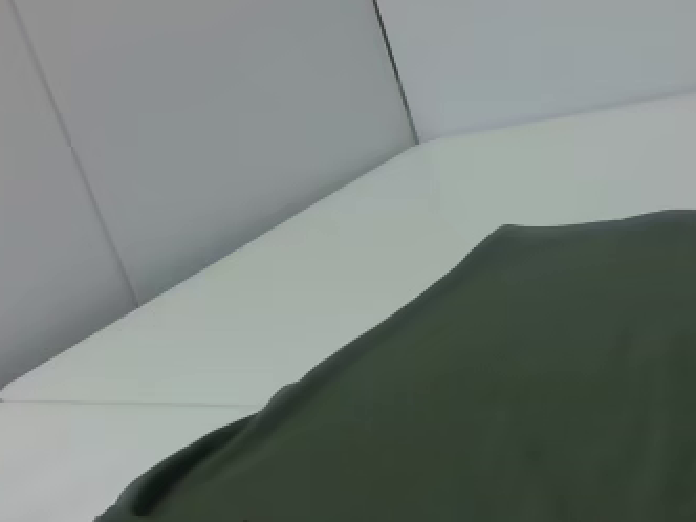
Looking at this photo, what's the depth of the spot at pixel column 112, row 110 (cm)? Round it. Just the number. 115
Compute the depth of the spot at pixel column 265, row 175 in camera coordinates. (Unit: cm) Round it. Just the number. 127
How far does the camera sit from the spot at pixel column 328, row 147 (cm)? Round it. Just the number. 132
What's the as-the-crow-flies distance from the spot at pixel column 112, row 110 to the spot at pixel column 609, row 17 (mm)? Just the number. 457
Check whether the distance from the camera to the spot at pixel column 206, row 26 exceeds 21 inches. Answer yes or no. yes
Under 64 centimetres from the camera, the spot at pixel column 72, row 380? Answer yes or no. no
